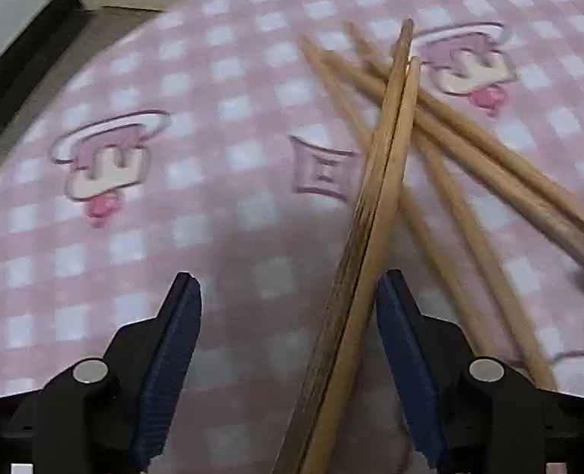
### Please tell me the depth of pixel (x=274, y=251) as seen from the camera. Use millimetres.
150

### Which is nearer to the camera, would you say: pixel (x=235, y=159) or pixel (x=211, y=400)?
pixel (x=211, y=400)

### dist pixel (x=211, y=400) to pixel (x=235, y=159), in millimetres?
85

